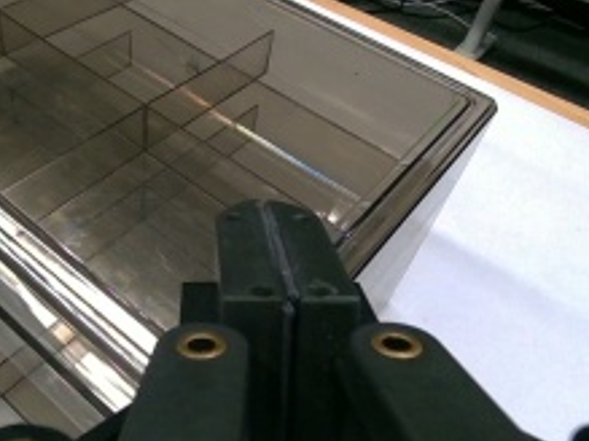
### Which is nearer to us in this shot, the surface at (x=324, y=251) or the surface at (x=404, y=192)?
surface at (x=324, y=251)

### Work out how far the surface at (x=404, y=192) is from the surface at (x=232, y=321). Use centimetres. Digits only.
8.4

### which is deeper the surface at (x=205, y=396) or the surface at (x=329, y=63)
surface at (x=329, y=63)

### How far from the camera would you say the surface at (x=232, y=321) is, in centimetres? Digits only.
7.6

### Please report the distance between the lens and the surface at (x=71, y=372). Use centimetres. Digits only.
12.1

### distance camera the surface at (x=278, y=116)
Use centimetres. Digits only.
22.6

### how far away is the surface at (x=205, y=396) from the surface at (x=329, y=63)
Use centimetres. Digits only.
16.5

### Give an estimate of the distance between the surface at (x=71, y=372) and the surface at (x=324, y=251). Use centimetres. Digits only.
6.7

